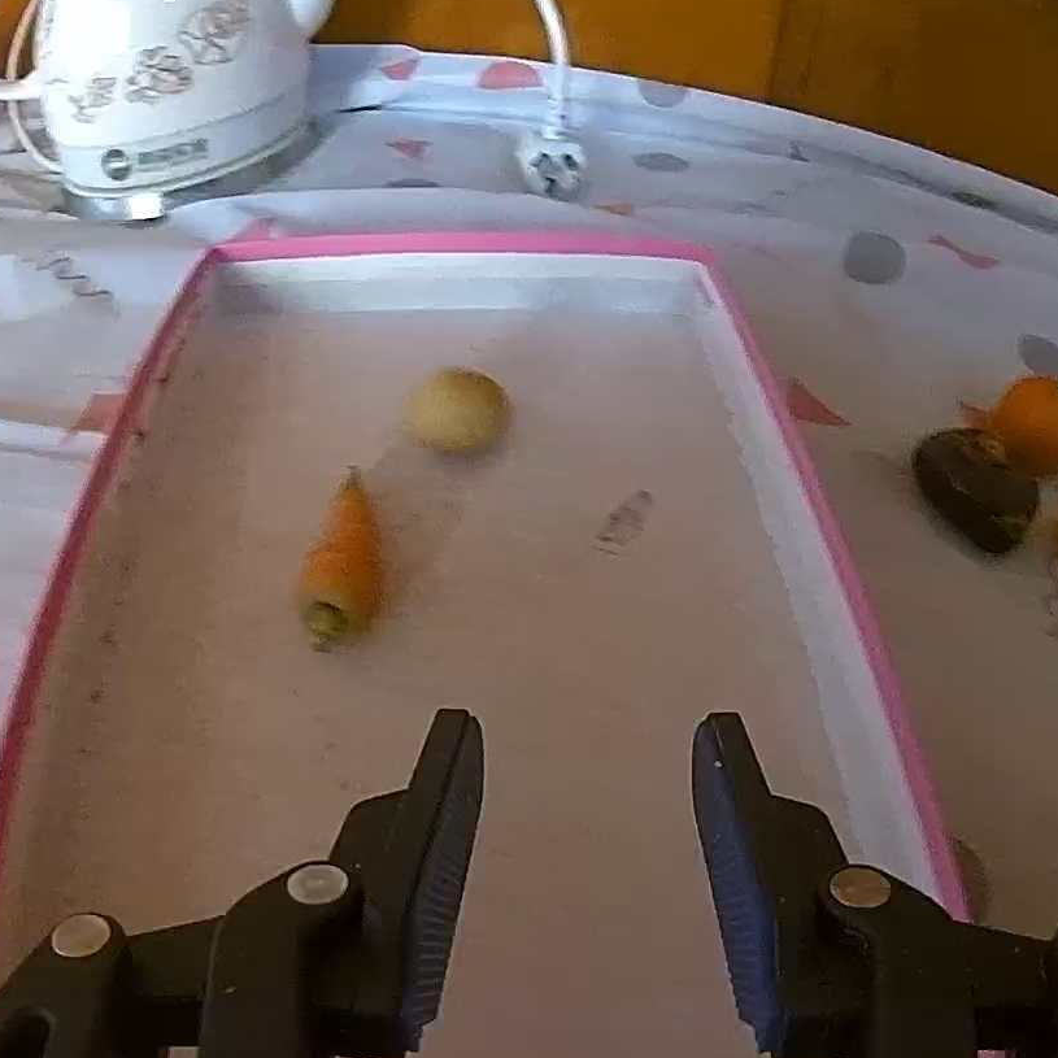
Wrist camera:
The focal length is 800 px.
Input: Grasp planning: width of the pale round fruit? (Unit: cm) Leave out the unit.
Output: 3.1
Input: Which one's further back, the carrot or the pink-rimmed tray?
Output: pink-rimmed tray
